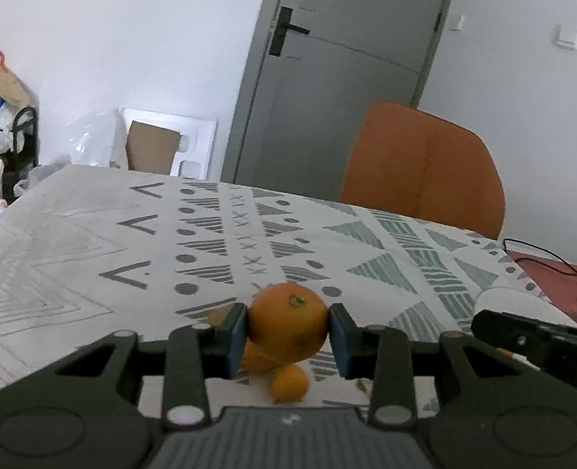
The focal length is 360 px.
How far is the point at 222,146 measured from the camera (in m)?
1.624

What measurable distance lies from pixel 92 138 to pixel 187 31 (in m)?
0.620

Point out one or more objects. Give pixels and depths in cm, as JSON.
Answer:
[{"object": "rack", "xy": [34, 134], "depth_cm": 136.4}, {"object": "small orange fruit", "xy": [288, 382], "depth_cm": 20.6}, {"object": "patterned tablecloth", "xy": [102, 243], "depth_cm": 29.4}, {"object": "grey door", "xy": [341, 52], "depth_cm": 147.6}, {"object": "red mat", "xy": [565, 285], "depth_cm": 51.0}]

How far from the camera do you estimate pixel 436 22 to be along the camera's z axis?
56.80 inches

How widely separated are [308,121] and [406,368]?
5.401 feet

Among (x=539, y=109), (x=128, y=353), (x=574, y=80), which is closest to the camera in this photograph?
(x=128, y=353)

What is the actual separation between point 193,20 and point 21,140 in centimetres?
96.6

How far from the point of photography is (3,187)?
121.0 cm

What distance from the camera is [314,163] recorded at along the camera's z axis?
5.670ft

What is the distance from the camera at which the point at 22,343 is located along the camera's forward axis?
0.177m

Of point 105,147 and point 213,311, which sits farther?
point 105,147

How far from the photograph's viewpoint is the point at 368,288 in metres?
0.338

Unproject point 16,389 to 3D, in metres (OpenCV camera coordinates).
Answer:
(-0.060, 0.034, 0.055)

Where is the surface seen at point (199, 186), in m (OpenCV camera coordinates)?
(-0.116, -0.062, 0.446)

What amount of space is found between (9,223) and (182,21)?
1.392 metres

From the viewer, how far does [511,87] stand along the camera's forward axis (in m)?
1.044

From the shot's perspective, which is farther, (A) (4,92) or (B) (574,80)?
(A) (4,92)

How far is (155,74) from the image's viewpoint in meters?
1.398
